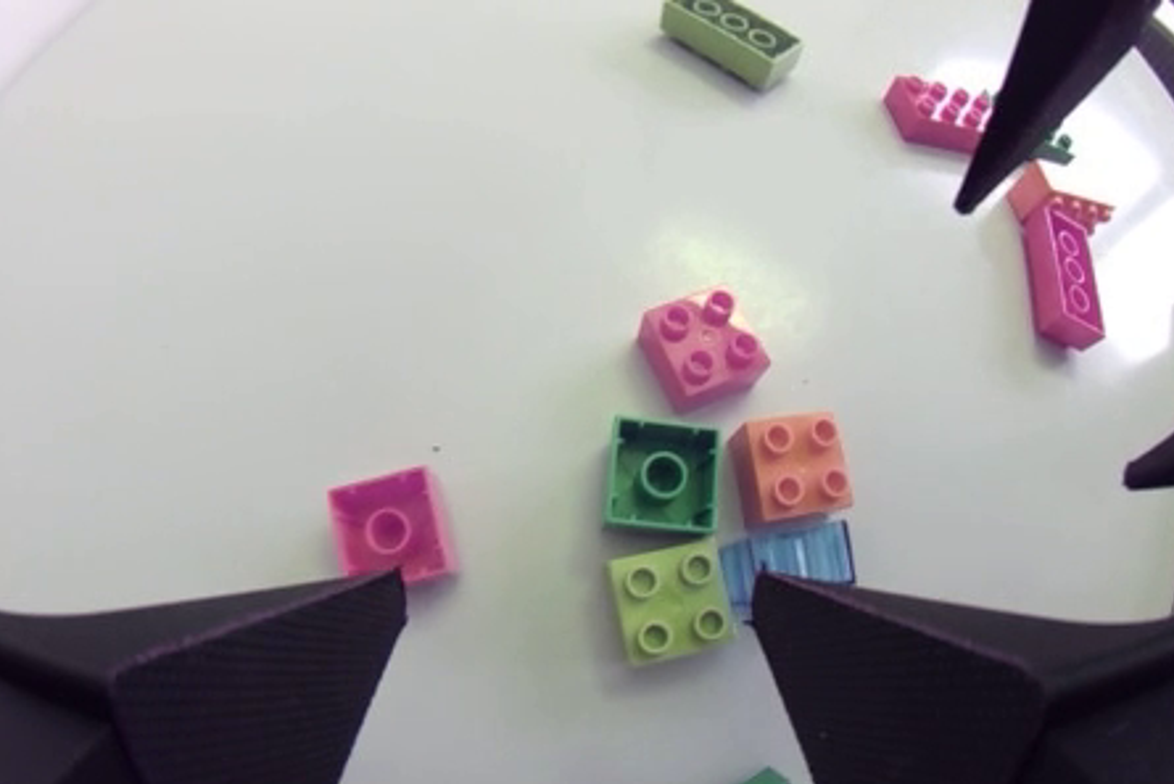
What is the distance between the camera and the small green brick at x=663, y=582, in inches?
approximately 6.4 in
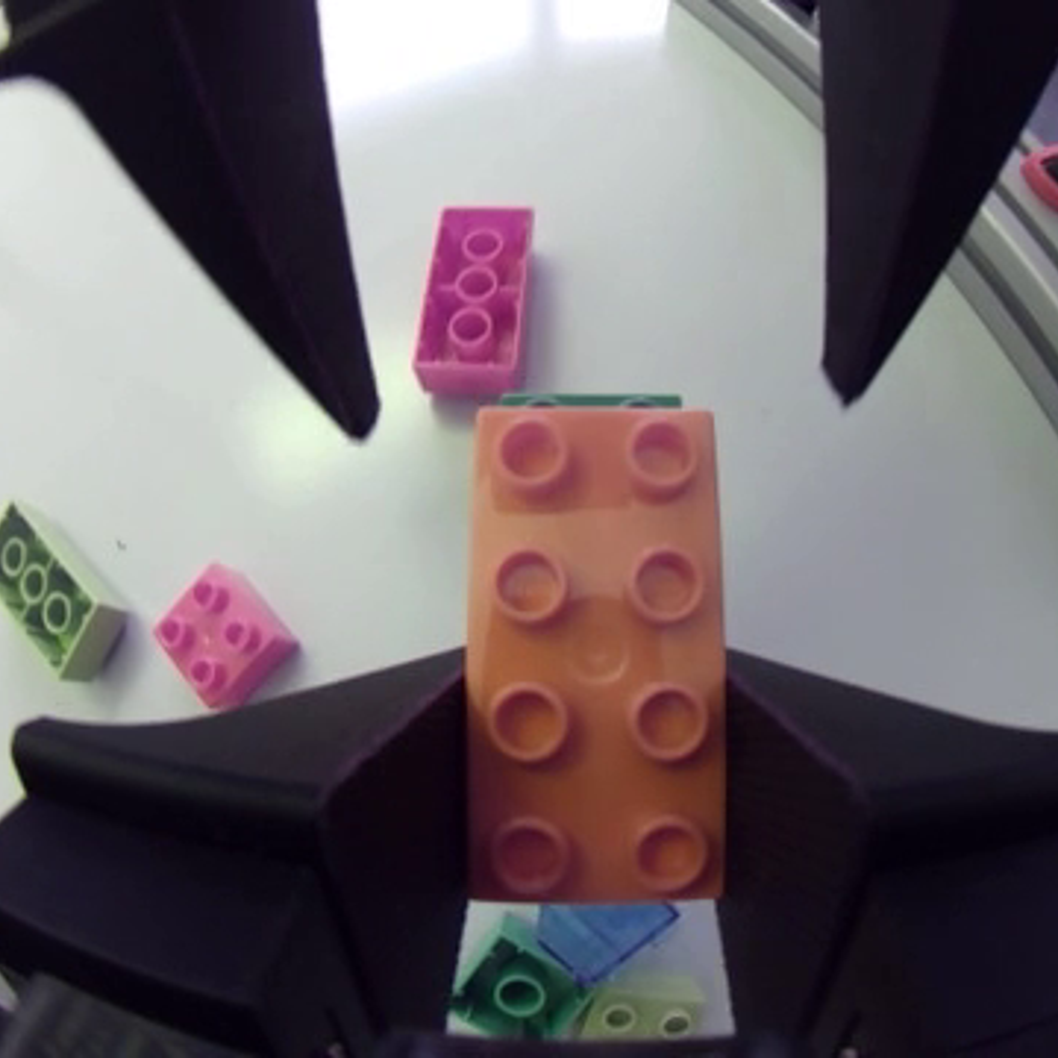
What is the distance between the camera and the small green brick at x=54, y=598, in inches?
approximately 6.4 in
